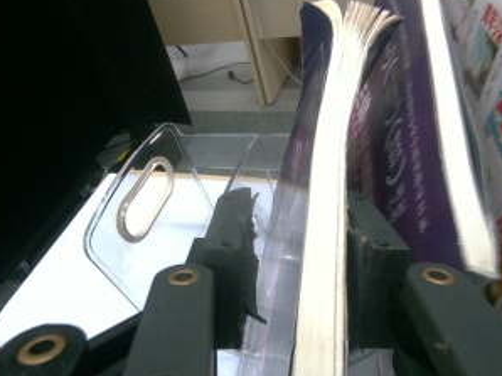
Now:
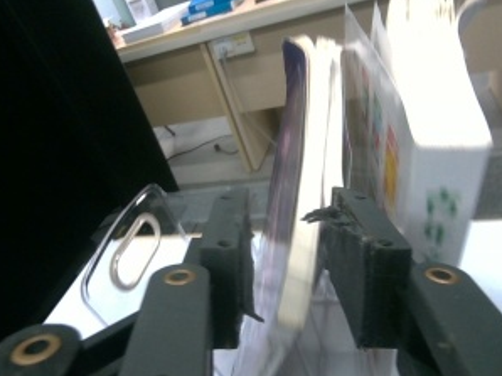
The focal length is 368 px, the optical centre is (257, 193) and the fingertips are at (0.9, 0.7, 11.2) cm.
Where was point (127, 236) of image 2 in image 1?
[137, 182]
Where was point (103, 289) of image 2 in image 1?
[108, 240]
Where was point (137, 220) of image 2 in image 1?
[149, 163]
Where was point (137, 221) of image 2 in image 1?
[149, 165]
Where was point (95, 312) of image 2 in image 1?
[98, 266]
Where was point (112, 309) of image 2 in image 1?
[117, 260]
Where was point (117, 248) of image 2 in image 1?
[125, 195]
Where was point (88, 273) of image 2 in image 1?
[93, 225]
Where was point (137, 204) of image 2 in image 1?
[150, 144]
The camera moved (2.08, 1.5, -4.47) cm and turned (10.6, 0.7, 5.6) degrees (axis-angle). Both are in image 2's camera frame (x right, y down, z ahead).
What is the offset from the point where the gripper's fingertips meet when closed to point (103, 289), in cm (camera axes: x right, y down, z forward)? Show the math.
Same point in image 1: (108, 240)
Lens distortion: small
Corrected for the turn = (108, 240) rotated by (-10.6, -0.7, -5.6) degrees = (105, 328)
Parallax in y = 328 - 289 = 39 px
Pixels from centre = 328 - 193 = 135 px
Depth = (focal length * move down - pixels from centre * move ahead) / parallax = (368 * 1.5 - 135 * (-4.47)) / 39 = (552 - (-603.45)) / 39 = 1155.45 / 39 = 29.6 cm
Right of the camera = (x - centre x) * depth / focal length = (103 - 257) * 29.6 / 368 = -12.4 cm
Down from the camera = (y - centre y) * depth / focal length = (289 - 193) * 29.6 / 368 = 7.7 cm
From the fingertips = (right, down, depth) - fingertips = (-12.4, 7.7, 29.6) - (0.9, 0.7, 11.2) = (-13.3, 7.0, 18.4) cm
Between the fingers? no
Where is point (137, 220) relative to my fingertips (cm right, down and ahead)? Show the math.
Same point in image 1: (149, 163)
Lens distortion: small
Corrected for the turn = (149, 163) rotated by (-10.6, -0.7, -5.6) degrees = (144, 242)
Parallax in y = 242 - 220 = 22 px
Pixels from centre = 242 - 193 = 49 px
Depth = (focal length * move down - pixels from centre * move ahead) / parallax = (368 * 1.5 - 49 * (-4.47)) / 22 = (552 - (-219.03)) / 22 = 771.03 / 22 = 35.0 cm
Right of the camera = (x - centre x) * depth / focal length = (137 - 257) * 35.0 / 368 = -11.4 cm
Down from the camera = (y - centre y) * depth / focal length = (220 - 193) * 35.0 / 368 = 2.6 cm
From the fingertips = (right, down, depth) - fingertips = (-11.4, 2.6, 35.0) - (0.9, 0.7, 11.2) = (-12.3, 1.9, 23.8) cm
Between the fingers? no
